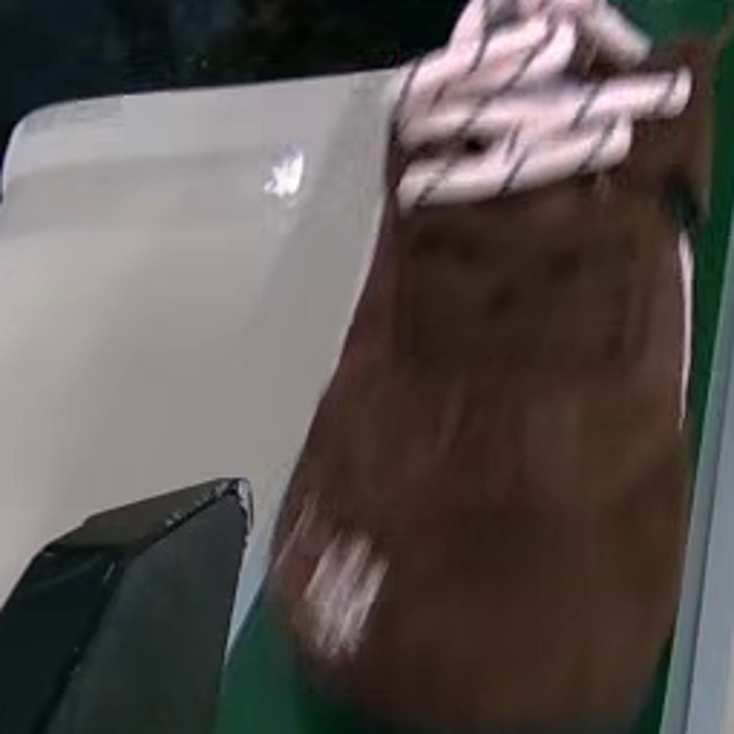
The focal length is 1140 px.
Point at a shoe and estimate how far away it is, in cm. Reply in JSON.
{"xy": [490, 490], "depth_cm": 17.2}
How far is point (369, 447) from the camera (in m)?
0.181
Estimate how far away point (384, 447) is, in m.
0.181
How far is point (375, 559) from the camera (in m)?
0.171
